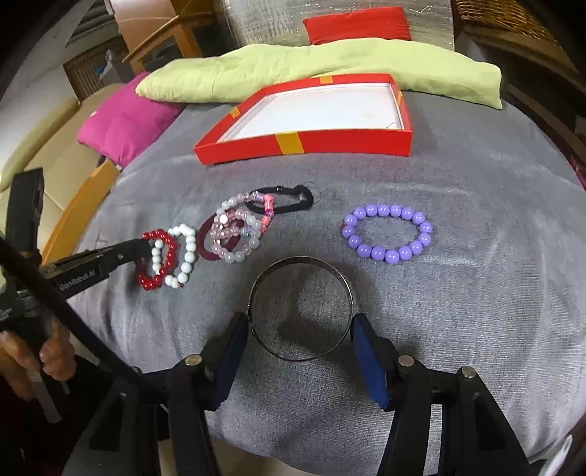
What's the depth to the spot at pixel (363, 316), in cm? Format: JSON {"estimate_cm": 11.1}
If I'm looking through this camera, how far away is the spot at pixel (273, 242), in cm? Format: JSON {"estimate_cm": 17.0}
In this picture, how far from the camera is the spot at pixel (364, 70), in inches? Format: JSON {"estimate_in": 11.9}
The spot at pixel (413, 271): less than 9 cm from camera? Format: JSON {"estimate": false}
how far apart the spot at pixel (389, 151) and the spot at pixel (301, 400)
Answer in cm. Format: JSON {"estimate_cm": 22.6}
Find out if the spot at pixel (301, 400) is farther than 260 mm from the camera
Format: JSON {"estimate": false}
